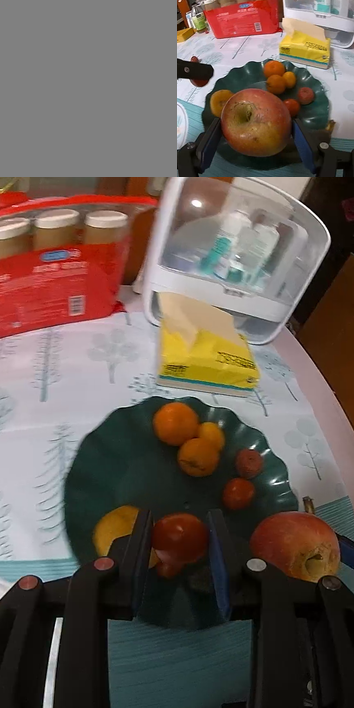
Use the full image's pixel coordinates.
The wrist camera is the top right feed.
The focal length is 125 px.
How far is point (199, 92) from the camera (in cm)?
30.8
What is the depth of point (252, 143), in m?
0.085
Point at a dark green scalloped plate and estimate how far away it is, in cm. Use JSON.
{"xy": [317, 114], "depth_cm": 19.9}
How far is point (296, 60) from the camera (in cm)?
31.5
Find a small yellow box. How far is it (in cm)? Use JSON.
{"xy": [180, 36], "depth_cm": 60.0}
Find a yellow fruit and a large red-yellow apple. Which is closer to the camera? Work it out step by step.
Yellow fruit: at (219, 102), depth ≈ 21.1 cm
Large red-yellow apple: at (255, 122), depth ≈ 9.0 cm
Depths: 9.0 < 21.1
Answer: large red-yellow apple
